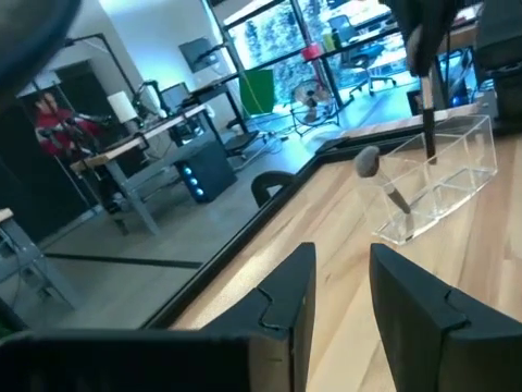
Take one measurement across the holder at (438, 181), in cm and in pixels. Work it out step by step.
Physical span ~ 19.0 cm
Edges: (366, 217), (492, 138)
Span in pixels = sqrt((492 - 366)**2 + (217 - 138)**2) = 149 px
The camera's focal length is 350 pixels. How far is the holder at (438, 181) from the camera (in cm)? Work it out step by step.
Distance from the camera = focal length * physical span / span in pixels = 350 * 19.0 / 149 = 44.6 cm
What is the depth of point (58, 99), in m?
3.524
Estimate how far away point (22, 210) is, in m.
3.630
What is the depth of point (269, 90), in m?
4.952
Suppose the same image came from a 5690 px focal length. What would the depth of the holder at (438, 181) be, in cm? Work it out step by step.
Distance from the camera = focal length * physical span / span in pixels = 5690 * 19.0 / 149 = 725.6 cm
